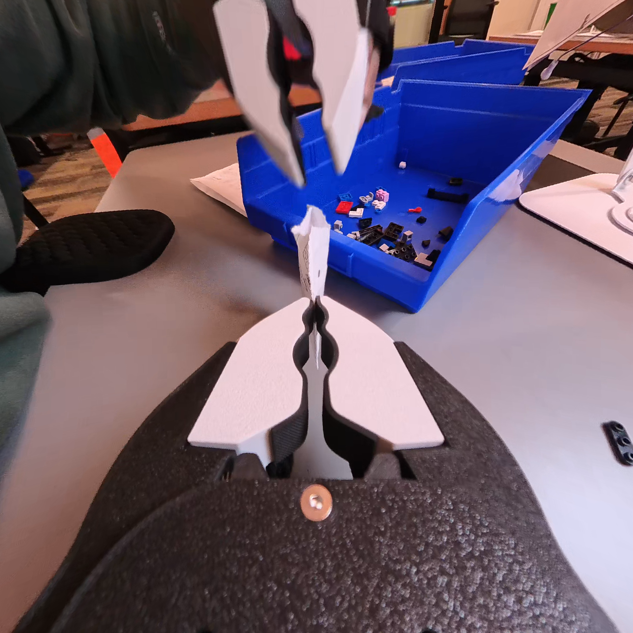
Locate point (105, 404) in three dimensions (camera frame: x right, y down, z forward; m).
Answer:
(-0.152, 0.063, 0.191)

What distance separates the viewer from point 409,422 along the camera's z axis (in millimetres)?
68

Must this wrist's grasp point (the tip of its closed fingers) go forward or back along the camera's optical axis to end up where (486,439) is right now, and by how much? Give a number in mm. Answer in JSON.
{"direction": "back", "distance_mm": 80}

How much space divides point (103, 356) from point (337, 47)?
261 mm

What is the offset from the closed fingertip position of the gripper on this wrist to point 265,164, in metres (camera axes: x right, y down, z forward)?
(-0.051, -0.145, 0.123)

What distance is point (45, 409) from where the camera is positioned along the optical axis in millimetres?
191

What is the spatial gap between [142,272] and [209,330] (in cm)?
13.1

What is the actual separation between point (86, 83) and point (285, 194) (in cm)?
21.6

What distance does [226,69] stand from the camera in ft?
0.453

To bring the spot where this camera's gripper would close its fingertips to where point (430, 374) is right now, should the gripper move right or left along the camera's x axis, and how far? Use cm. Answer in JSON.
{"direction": "right", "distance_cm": 3.6}

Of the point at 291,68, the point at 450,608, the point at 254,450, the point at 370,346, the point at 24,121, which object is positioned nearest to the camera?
the point at 450,608

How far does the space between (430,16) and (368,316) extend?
5.828m

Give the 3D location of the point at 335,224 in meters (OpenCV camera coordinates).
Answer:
(0.022, -0.106, 0.307)

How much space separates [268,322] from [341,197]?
29.6cm

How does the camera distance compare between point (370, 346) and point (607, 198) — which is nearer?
point (370, 346)

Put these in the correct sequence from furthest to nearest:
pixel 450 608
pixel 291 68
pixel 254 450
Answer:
pixel 291 68 → pixel 254 450 → pixel 450 608

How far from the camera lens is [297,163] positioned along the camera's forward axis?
144 mm

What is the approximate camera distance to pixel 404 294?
0.195 m

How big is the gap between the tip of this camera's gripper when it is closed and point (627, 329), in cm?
24.2

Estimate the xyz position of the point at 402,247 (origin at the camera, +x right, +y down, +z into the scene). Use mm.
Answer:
(85, -69, 265)

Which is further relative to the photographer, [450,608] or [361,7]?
[361,7]

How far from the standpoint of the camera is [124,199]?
0.417 meters

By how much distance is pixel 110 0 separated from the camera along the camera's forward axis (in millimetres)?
236

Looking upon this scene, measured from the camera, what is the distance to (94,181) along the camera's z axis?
7.772ft

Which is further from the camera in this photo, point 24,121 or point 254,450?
point 24,121

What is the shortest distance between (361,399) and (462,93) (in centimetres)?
42.1

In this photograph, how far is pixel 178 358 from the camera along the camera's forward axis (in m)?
0.212
